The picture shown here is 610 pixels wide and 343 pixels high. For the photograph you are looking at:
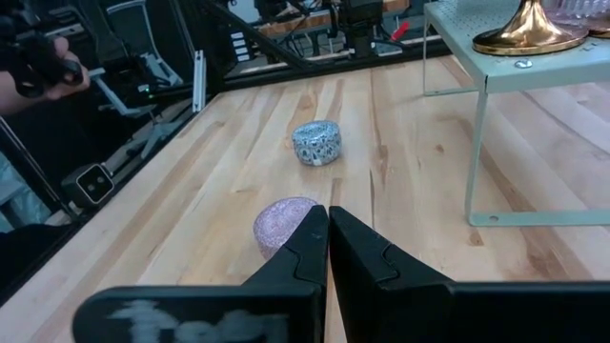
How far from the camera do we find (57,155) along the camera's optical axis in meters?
2.063

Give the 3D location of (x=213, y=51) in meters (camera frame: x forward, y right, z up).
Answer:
(0.712, -0.209, 0.272)

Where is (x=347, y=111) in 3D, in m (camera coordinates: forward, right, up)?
(0.511, 0.072, 0.096)

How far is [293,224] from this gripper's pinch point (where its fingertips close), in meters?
0.147

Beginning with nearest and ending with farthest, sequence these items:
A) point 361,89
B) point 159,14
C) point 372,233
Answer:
1. point 372,233
2. point 361,89
3. point 159,14

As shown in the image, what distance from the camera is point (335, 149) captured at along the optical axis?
385 millimetres

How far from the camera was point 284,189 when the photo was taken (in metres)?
0.368

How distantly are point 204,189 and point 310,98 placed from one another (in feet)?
0.949

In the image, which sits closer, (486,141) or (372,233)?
(372,233)

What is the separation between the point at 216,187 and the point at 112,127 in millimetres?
2606

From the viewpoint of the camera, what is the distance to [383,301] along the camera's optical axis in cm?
5.8

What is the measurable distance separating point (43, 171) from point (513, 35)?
2.517 m

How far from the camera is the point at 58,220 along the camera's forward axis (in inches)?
79.11

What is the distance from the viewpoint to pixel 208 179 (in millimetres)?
424

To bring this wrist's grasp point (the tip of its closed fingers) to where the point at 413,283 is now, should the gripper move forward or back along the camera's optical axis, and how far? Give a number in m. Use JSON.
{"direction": "back", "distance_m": 0.051}

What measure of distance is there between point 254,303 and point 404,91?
0.550 meters

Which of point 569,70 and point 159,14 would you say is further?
point 159,14

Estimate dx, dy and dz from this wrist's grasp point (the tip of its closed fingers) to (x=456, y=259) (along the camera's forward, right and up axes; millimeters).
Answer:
(133, 109, -52)

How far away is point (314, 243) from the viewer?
0.075 m

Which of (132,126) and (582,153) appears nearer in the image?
(582,153)

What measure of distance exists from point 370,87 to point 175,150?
36.9cm

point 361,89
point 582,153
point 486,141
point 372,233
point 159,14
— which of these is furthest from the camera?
point 159,14

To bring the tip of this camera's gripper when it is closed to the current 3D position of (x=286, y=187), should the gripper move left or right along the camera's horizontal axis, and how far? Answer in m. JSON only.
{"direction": "left", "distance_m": 0.031}

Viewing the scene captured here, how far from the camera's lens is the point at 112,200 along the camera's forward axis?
0.430 metres

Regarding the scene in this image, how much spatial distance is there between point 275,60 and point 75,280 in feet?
2.080

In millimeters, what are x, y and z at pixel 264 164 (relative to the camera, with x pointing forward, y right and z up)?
(427, -54, 8)

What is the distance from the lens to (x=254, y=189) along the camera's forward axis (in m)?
0.381
